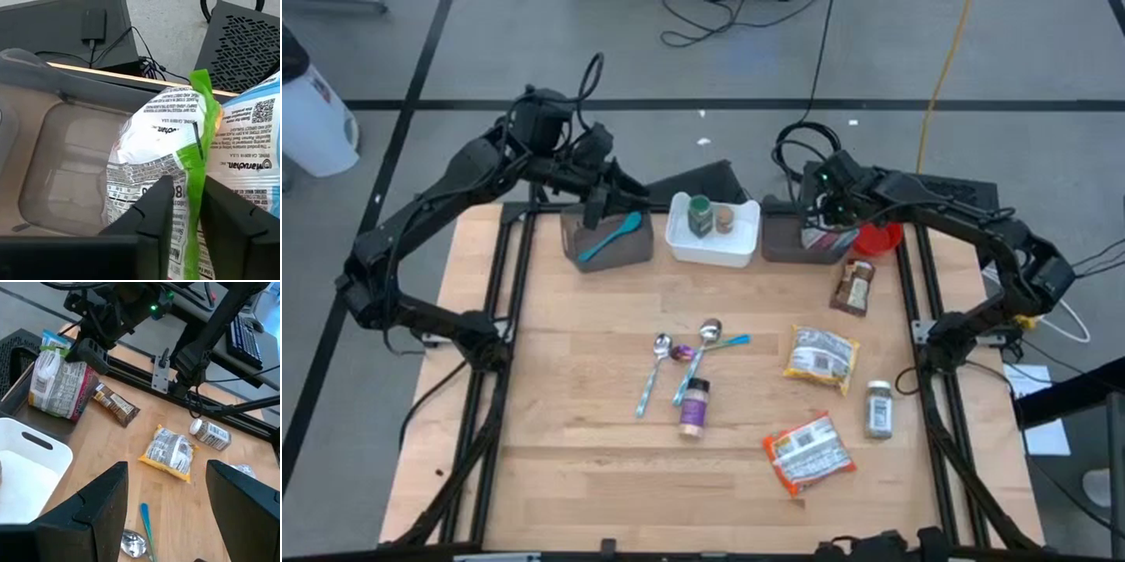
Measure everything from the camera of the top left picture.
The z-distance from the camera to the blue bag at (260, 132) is 0.114 m.
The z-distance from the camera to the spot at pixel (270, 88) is 0.117 m.
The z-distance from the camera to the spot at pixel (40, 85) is 0.211 m.
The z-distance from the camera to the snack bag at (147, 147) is 0.124 m.
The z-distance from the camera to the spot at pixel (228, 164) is 0.126 m.
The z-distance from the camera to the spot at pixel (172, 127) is 0.120 m.
